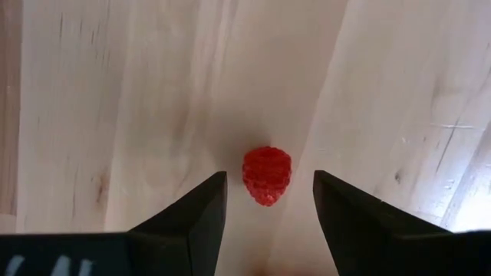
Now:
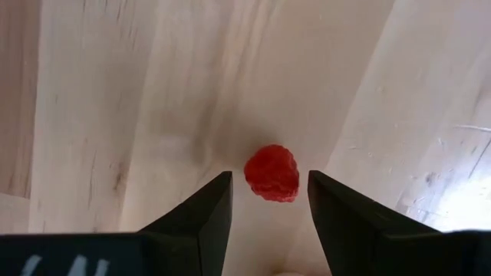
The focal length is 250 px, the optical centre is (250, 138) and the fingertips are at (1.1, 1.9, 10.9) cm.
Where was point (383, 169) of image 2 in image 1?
[352, 169]
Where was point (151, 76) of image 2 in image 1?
[126, 91]
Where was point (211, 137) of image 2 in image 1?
[186, 145]
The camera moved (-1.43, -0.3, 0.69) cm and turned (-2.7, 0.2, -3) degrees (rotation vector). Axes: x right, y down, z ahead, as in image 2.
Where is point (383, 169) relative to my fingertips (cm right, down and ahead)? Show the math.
Match in image 1: (352, 169)
Lens distortion: small
With the camera's turn undone = (352, 169) rotated by (2.7, -0.2, 3) degrees = (349, 162)
Shift in x = 349 - 383 = -34 px
Pixels from centre = 349 - 250 = 99 px
Depth = (focal length * move right - pixels from centre * move ahead) / shift = (250 * (-1.43) - 99 * 0.69) / (-34) = (-357.5 - 68.31) / (-34) = -425.81 / (-34) = 12.5 cm
Right of the camera = (x - centre x) * depth / focal length = (383 - 250) * 12.5 / 250 = 6.7 cm
Down from the camera = (y - centre y) * depth / focal length = (169 - 138) * 12.5 / 250 = 1.6 cm
From the fingertips = (right, down, depth) - fingertips = (6.7, 1.6, 12.5) - (1.1, 1.9, 10.9) = (5.6, -0.3, 1.6) cm
Between the fingers? no
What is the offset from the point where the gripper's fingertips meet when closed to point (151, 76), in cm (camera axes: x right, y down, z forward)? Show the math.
Match in image 1: (126, 91)
Lens distortion: small
With the camera's turn undone = (126, 91) rotated by (2.7, -0.2, 3) degrees = (127, 72)
Shift in x = 127 - 151 = -24 px
Pixels from centre = 127 - 250 = -123 px
Depth = (focal length * move right - pixels from centre * move ahead) / shift = (250 * (-1.43) - (-123) * 0.69) / (-24) = (-357.5 - (-84.87)) / (-24) = -272.63 / (-24) = 11.4 cm
Right of the camera = (x - centre x) * depth / focal length = (151 - 250) * 11.4 / 250 = -4.5 cm
Down from the camera = (y - centre y) * depth / focal length = (76 - 138) * 11.4 / 250 = -2.8 cm
From the fingertips = (right, down, depth) - fingertips = (-4.5, -2.8, 11.4) - (1.1, 1.9, 10.9) = (-5.6, -4.7, 0.5) cm
Between the fingers? no
